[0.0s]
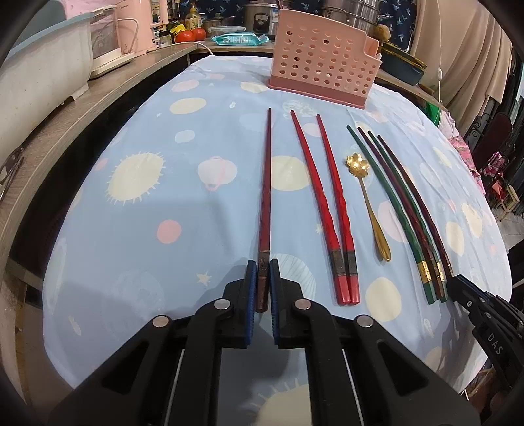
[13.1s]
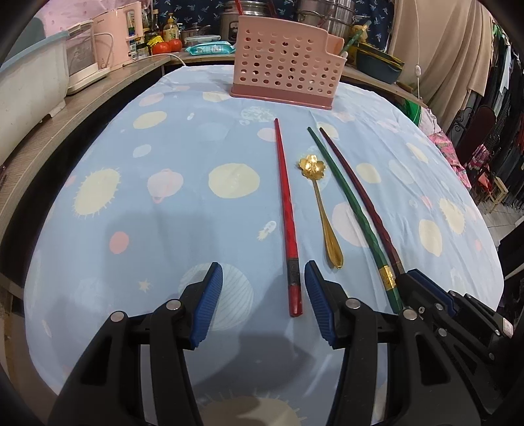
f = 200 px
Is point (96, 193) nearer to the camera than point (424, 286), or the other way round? point (424, 286)
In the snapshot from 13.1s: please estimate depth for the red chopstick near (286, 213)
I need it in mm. around 162mm
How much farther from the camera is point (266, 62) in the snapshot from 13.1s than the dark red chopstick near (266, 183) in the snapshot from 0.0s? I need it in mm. 81mm
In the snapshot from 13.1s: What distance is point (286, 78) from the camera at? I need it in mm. around 273mm
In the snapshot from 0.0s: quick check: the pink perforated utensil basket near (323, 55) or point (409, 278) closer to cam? point (409, 278)
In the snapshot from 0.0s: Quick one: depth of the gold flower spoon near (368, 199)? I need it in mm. around 174mm
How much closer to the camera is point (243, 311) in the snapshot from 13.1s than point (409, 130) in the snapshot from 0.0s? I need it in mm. 169mm
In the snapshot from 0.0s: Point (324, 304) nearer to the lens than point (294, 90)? yes
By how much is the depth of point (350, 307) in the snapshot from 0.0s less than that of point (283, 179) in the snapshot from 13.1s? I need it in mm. 68mm
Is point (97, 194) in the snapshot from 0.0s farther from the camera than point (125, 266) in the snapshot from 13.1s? yes
